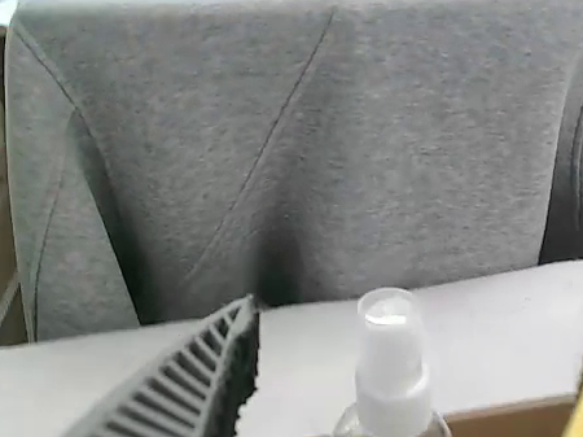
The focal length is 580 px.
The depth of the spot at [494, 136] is 0.38 m.
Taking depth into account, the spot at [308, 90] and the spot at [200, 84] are 0.07 m apart.
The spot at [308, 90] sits 0.35 m from the camera.
